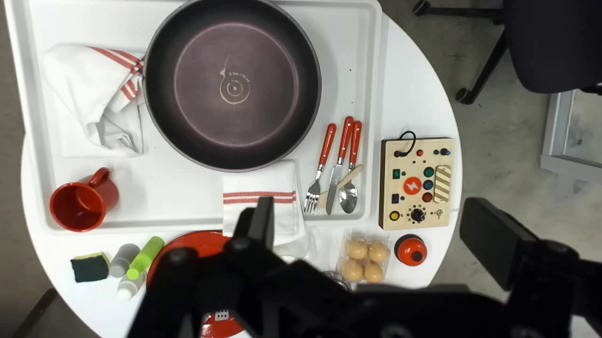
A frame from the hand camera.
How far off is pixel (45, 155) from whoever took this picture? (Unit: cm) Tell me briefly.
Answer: From the lens, pixel (45, 155) is about 64.4 centimetres away.
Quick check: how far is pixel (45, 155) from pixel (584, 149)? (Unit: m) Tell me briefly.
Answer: The vector from pixel (45, 155) to pixel (584, 149) has a length of 1.852 metres.
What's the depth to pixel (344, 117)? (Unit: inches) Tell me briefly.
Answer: Pixel (344, 117) appears at a camera distance of 27.1 inches.
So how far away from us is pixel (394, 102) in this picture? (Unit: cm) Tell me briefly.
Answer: From the lens, pixel (394, 102) is about 69.0 centimetres away.
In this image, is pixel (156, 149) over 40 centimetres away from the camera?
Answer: yes
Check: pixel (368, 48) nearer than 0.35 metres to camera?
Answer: no
